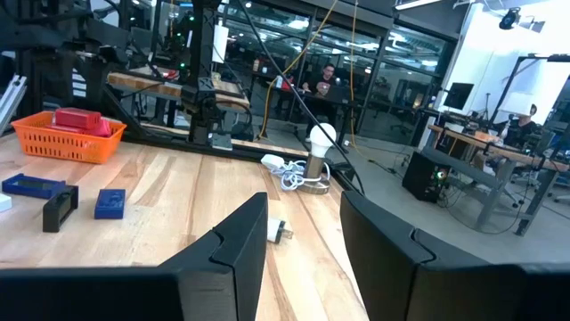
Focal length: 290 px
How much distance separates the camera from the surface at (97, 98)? Approximately 0.53 m
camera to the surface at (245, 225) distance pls Approximately 0.08 m
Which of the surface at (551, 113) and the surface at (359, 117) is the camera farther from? The surface at (359, 117)
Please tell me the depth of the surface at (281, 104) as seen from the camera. Approximately 4.46 m
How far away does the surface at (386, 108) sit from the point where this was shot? Approximately 4.85 m
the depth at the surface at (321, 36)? Approximately 4.20 m
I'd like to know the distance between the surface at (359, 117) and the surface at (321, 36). Approximately 1.43 m
